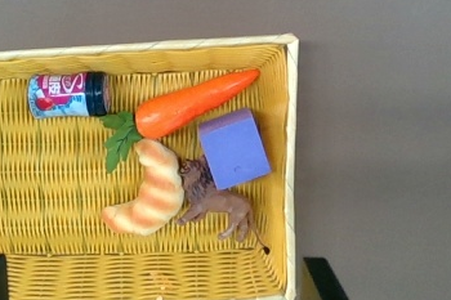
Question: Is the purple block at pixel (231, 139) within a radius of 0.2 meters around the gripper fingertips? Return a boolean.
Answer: False

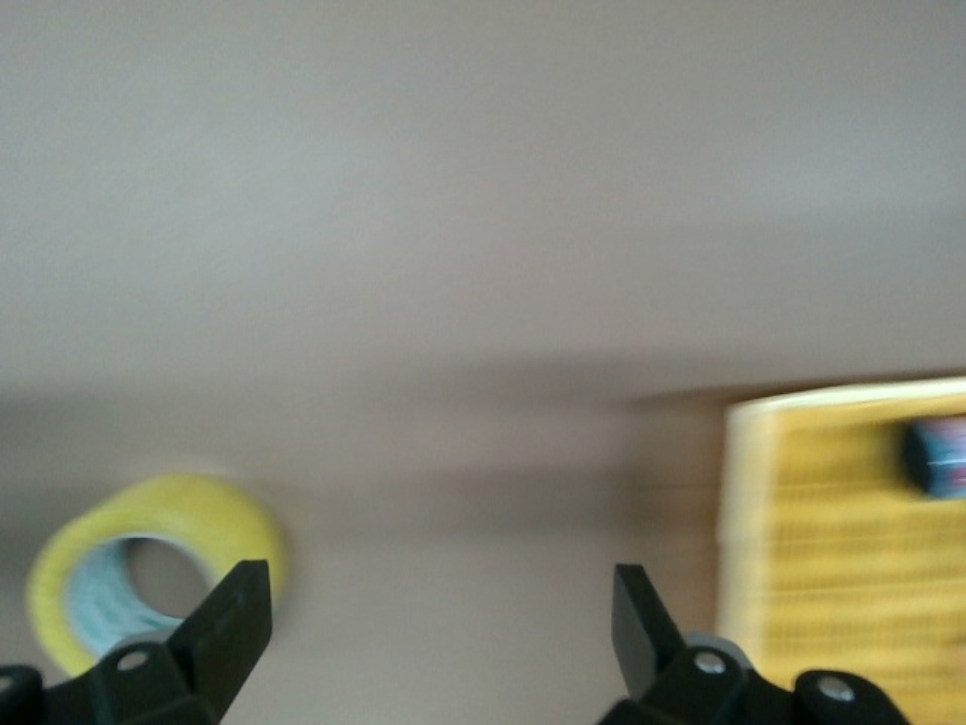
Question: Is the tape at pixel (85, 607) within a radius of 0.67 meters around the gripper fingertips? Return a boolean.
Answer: True

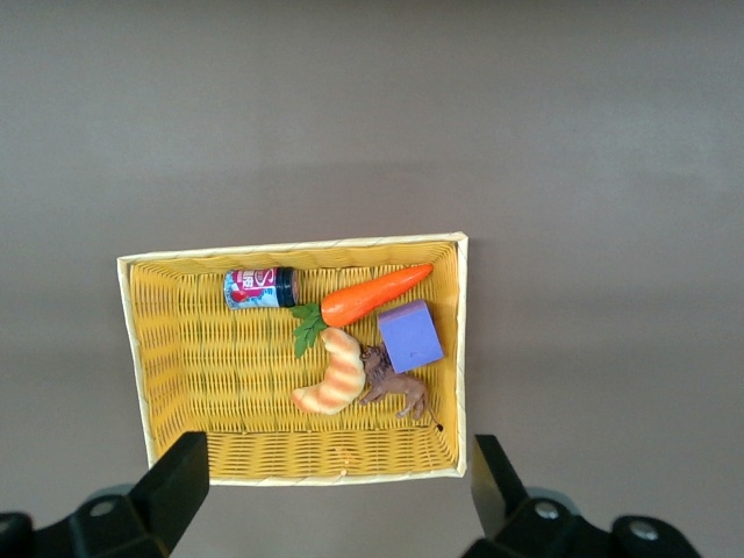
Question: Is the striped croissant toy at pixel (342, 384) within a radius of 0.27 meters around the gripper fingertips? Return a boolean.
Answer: False

